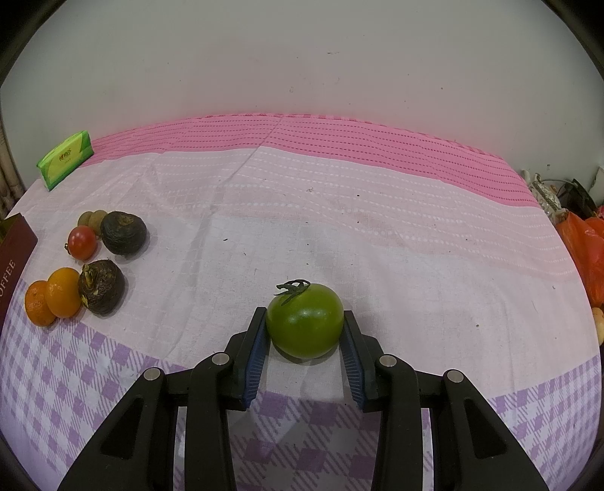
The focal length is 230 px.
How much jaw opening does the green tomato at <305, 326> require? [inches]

The green tomato at <305, 326>: about 1.4 in.

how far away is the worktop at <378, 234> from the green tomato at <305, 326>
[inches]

Around 4.2 in, point to point.

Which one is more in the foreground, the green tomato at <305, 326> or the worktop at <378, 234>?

The green tomato is closest.

